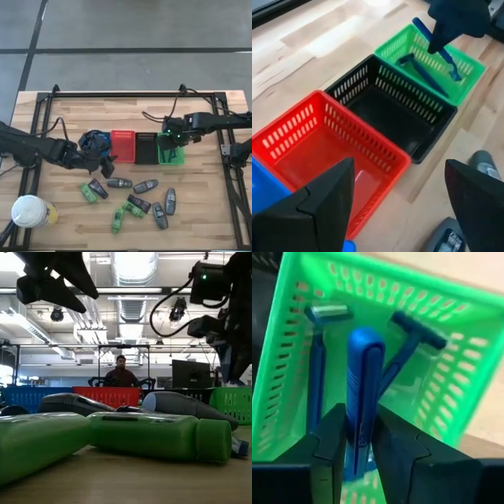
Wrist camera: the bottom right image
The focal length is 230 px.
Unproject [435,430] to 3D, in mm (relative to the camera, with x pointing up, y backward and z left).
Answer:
(-31, -143, -34)

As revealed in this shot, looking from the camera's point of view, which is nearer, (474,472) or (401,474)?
(474,472)

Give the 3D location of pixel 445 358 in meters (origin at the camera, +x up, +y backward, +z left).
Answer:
(0.013, -0.159, -0.043)

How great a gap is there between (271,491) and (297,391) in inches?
5.53

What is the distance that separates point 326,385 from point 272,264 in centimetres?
9.5

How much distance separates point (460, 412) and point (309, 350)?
0.335 ft

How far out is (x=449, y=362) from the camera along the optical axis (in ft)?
0.495

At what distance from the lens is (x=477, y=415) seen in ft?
0.599

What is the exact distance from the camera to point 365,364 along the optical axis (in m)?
0.069

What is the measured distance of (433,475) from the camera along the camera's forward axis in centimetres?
5.3

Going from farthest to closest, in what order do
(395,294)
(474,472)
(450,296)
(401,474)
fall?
(395,294)
(450,296)
(401,474)
(474,472)

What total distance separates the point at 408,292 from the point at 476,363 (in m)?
0.050

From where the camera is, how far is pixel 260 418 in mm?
131

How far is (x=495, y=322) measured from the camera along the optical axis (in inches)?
4.60

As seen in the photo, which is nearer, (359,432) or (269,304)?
(359,432)

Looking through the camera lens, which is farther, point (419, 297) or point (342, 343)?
point (342, 343)

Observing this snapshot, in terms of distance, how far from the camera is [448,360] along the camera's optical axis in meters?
0.153

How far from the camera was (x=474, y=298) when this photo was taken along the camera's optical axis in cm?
10.8

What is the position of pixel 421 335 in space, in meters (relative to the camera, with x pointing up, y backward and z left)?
(0.028, -0.156, -0.028)

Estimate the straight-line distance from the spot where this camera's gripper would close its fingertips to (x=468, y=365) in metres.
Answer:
0.064

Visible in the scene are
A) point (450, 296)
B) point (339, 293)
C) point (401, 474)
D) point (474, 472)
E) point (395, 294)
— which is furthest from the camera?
point (339, 293)

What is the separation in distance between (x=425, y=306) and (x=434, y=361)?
0.044 metres

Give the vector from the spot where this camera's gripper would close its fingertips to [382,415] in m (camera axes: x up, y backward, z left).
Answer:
(0.004, 0.018, -0.009)

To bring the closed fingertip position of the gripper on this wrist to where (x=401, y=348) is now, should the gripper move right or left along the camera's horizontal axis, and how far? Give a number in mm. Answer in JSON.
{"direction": "right", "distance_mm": 22}

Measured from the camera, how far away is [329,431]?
0.243 feet

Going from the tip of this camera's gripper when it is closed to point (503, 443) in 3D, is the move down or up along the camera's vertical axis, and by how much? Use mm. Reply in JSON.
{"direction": "down", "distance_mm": 31}
